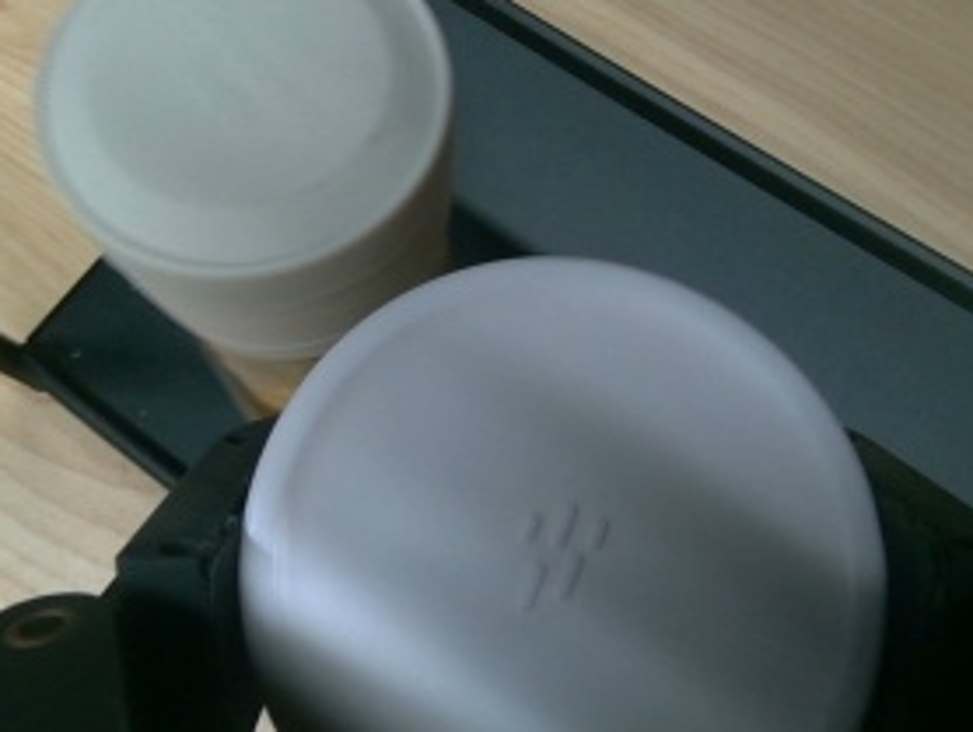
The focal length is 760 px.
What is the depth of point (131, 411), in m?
0.233
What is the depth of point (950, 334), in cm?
23.7
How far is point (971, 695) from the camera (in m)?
0.065
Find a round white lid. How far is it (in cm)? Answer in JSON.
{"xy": [243, 106], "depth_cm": 9.9}
